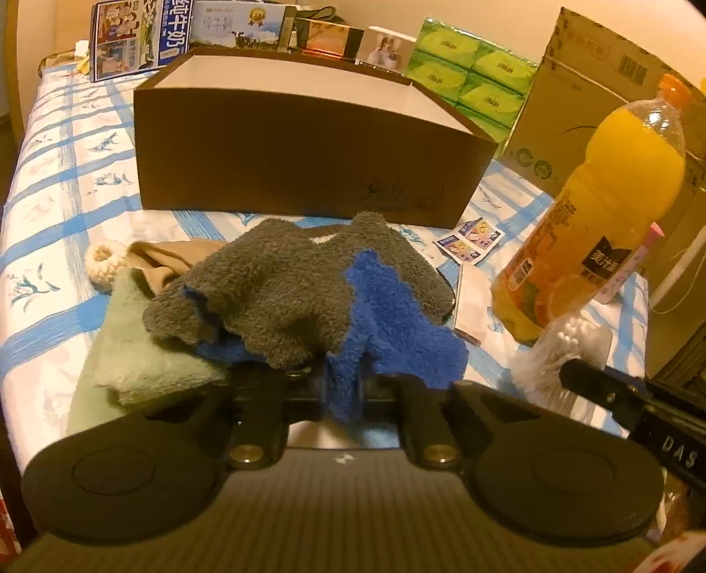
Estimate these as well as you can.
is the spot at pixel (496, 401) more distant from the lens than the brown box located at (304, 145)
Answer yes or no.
No
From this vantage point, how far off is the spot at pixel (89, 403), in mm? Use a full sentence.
From the viewpoint of this photo, the spot at pixel (89, 403) is 124 mm away.
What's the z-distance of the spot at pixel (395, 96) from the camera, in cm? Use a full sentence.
The distance between the lens and the spot at pixel (395, 96) is 46.0 cm.
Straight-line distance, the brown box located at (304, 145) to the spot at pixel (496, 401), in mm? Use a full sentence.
Going straight from the brown box located at (304, 145) to the spot at pixel (496, 401) covers 242 mm.
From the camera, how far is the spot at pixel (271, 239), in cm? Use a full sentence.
The camera sees the spot at pixel (271, 239) at a depth of 13.4 cm.
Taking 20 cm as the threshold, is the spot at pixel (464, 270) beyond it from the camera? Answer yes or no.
Yes
